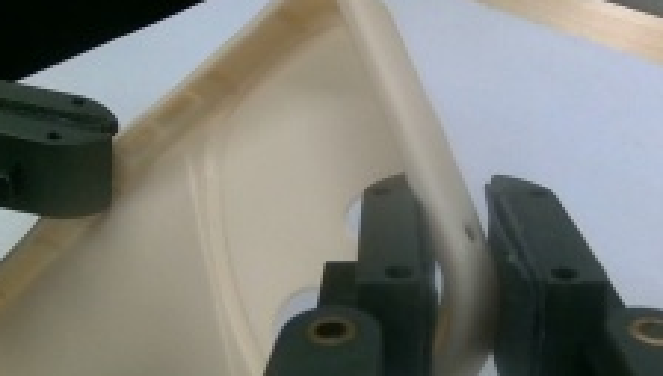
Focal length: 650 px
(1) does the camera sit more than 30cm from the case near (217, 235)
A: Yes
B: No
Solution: B
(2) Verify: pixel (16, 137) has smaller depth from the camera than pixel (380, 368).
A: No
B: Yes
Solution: A
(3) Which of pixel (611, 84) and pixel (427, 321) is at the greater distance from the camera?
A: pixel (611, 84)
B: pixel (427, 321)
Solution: A
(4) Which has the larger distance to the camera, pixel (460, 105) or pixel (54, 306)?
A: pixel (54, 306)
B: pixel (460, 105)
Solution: B
